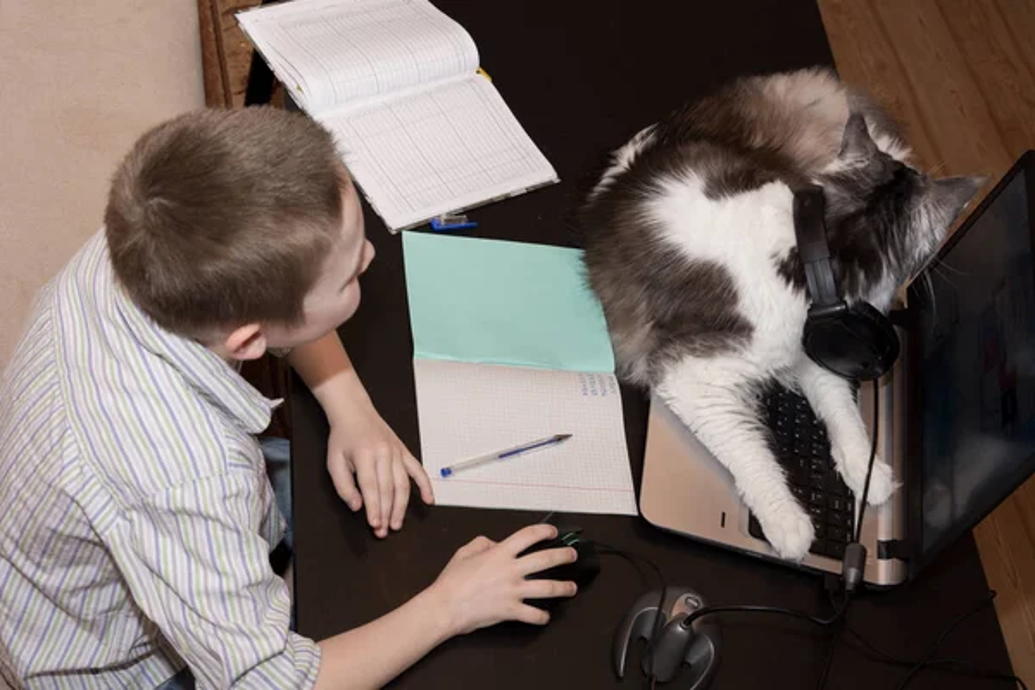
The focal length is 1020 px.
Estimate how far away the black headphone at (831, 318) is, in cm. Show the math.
Edges: (794, 194), (887, 372)
Physical span across the line of sight ≈ 23.8 cm
Span in pixels = sqrt((887 - 794)^2 + (372 - 194)^2) = 201 px
Distance = focal length * physical span / span in pixels = 1020 * 23.8 / 201 = 120.8 cm
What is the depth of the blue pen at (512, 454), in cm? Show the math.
Edges: (439, 474), (570, 434)
Physical span across the line of sight ≈ 15.4 cm
Span in pixels = sqrt((570 - 439)^2 + (474 - 434)^2) = 137 px
Distance = focal length * physical span / span in pixels = 1020 * 15.4 / 137 = 114.7 cm
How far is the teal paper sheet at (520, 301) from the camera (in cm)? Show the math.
Edges: (406, 295), (603, 313)
Physical span across the line of sight ≈ 24.7 cm
Span in pixels = sqrt((603 - 406)^2 + (313 - 295)^2) = 198 px
Distance = focal length * physical span / span in pixels = 1020 * 24.7 / 198 = 127.2 cm
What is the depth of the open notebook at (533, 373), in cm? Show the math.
Edges: (515, 241), (515, 510)
Physical span across the line of sight ≈ 32.2 cm
Span in pixels = 510 - 241 = 269 px
Distance = focal length * physical span / span in pixels = 1020 * 32.2 / 269 = 122.1 cm
